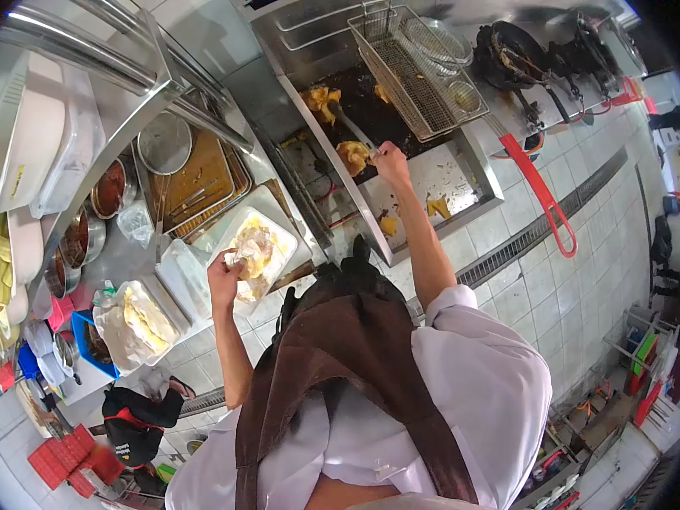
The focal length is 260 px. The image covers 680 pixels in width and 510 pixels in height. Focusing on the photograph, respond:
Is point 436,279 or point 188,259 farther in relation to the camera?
point 188,259

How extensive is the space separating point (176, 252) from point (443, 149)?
2.798 ft

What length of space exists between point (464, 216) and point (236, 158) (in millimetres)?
662

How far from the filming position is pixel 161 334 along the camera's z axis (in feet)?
1.96

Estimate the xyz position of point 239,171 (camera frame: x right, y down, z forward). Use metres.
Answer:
(-0.264, -0.225, 0.637)

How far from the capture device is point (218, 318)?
0.46 metres

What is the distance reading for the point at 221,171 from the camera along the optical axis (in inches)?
24.17

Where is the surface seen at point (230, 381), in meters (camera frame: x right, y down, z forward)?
(-0.211, 0.246, 0.433)

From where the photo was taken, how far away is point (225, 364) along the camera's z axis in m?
0.44

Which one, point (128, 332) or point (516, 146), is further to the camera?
point (128, 332)

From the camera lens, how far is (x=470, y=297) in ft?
1.32

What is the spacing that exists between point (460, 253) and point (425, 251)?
4.271 feet

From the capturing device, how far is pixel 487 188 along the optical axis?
2.171 feet

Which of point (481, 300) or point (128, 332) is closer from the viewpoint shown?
point (128, 332)

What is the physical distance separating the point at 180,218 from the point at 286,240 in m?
0.33

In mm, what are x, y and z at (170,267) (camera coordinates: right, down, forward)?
(-513, 34, 673)

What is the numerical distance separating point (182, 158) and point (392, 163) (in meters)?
0.56

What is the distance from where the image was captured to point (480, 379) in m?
0.18

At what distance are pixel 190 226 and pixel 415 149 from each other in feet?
2.29

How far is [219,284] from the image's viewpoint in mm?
474

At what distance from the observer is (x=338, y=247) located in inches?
61.90

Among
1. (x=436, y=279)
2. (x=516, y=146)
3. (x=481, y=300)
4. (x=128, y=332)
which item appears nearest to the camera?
(x=516, y=146)

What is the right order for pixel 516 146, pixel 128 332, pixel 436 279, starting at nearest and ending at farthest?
pixel 516 146, pixel 436 279, pixel 128 332
